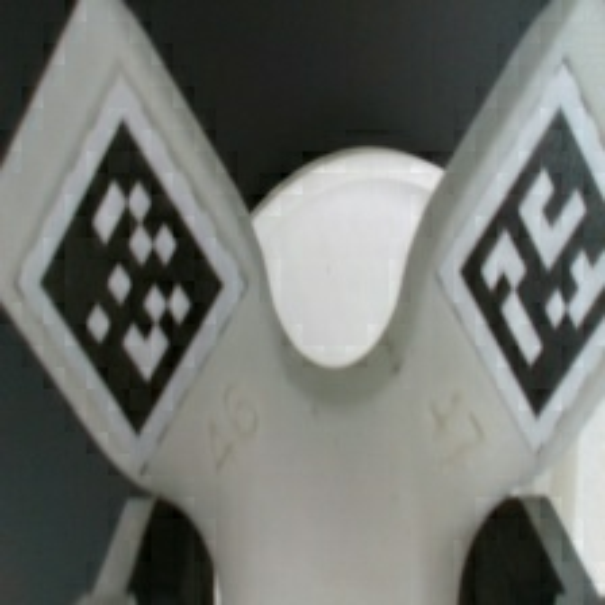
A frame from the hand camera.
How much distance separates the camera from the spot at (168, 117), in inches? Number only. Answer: 2.5
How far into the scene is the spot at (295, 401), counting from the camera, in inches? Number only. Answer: 2.8
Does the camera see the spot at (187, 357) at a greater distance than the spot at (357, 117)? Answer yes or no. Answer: No.
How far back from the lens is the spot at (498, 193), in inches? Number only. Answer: 2.5
